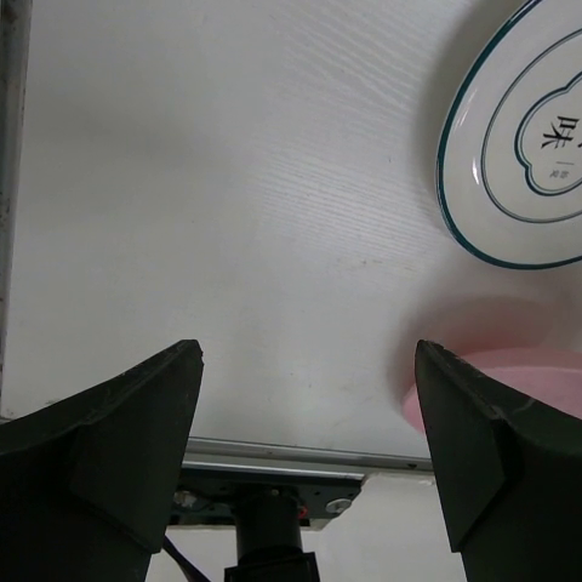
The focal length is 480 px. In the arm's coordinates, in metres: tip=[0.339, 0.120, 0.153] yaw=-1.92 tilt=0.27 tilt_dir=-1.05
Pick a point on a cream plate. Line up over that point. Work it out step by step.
Cream plate: pixel (575, 138)
Going straight down, the gripper lands at: (266, 169)
Gap right in the picture ≈ 0.176 m
Gap up in the picture ≈ 0.007 m
Picture right, in the arm's axes = (cos(yaw), sin(yaw)) = (cos(-1.92), sin(-1.92)) = (-0.342, -0.940)
Picture up, in the arm's axes = (-sin(yaw), cos(yaw)) = (0.940, -0.342)
Move = gap right × picture right + gap up × picture up = 0.176 × (-0.342, -0.940) + 0.007 × (0.940, -0.342) = (-0.054, -0.168) m
New position = tip + move = (0.339, 0.120) + (-0.054, -0.168) = (0.285, -0.048) m
Length of the move = √((-0.054)² + (-0.168)²) = 0.176 m
Lined up already (within 0.02 m)? 0.176 ≥ 0.02, so no
